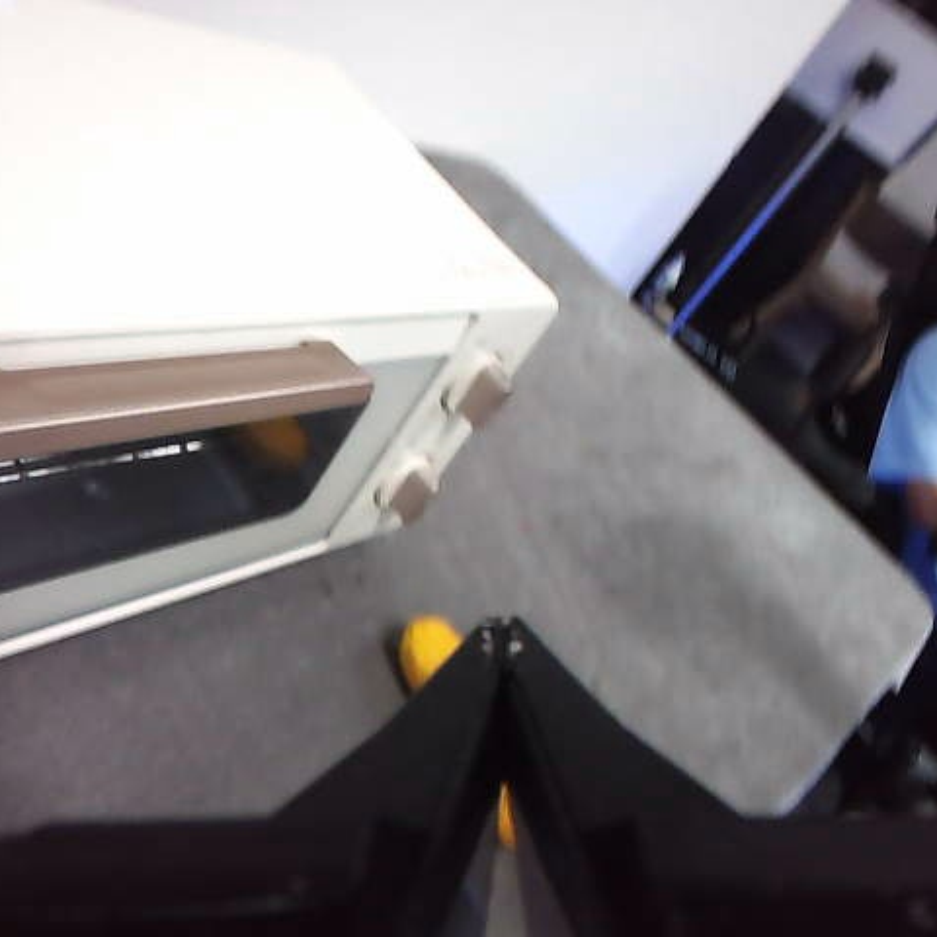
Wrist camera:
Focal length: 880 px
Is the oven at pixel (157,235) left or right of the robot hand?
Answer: Left
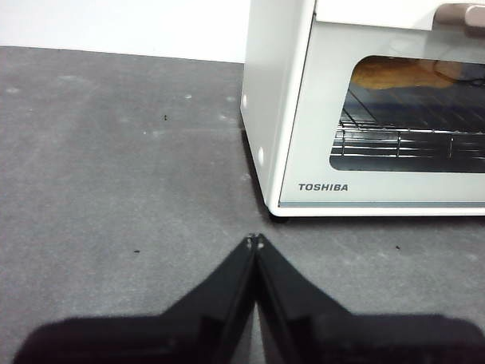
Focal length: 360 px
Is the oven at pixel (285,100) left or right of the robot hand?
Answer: Right
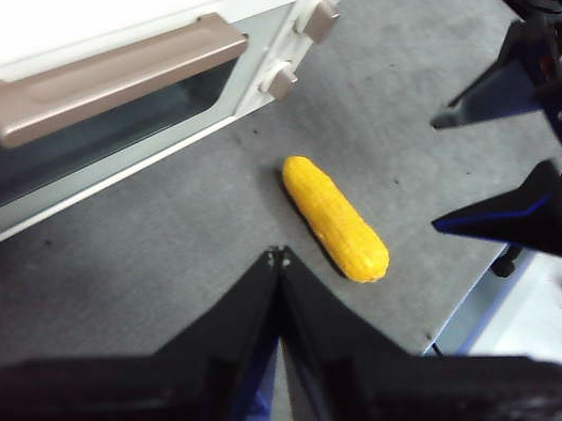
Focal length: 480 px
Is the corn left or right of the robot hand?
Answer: Right
